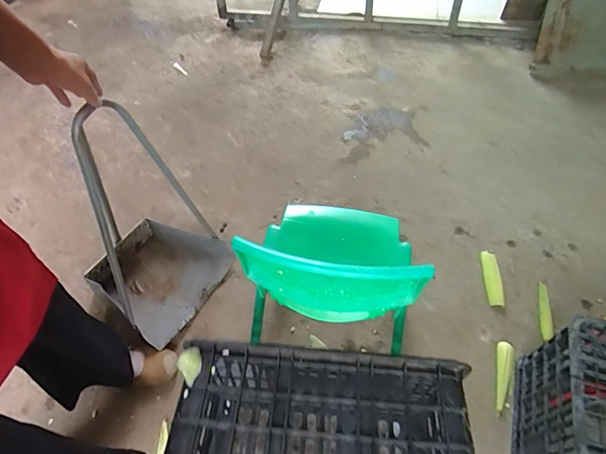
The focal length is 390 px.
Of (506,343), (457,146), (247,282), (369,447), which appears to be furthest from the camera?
(457,146)

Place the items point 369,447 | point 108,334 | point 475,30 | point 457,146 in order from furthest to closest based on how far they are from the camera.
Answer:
point 475,30, point 457,146, point 108,334, point 369,447

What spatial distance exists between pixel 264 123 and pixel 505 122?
0.93 metres

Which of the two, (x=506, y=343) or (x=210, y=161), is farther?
(x=210, y=161)

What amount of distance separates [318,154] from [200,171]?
1.363ft

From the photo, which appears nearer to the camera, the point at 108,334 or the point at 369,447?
the point at 369,447

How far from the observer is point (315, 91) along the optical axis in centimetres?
160.8

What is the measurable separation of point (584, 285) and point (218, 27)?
1.98 meters

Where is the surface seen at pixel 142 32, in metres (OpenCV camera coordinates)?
(-0.837, -1.017, 2.046)

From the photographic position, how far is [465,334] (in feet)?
3.19

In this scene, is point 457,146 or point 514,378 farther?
point 457,146

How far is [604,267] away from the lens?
40.89 inches

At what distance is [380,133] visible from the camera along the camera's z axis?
138.8cm

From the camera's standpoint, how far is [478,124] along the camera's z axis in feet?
4.97

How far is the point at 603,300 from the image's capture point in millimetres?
979

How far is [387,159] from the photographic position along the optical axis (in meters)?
1.33

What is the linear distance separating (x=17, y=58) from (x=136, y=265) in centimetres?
73.4

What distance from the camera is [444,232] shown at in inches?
45.40

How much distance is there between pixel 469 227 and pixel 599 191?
445mm

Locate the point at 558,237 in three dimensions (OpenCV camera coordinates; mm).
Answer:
(721, 29, 1102)

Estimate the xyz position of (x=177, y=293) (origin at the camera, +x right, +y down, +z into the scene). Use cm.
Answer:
(-34.3, 18.3, 107.4)

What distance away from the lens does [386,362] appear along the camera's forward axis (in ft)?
2.08

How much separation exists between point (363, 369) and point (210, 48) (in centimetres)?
175.5
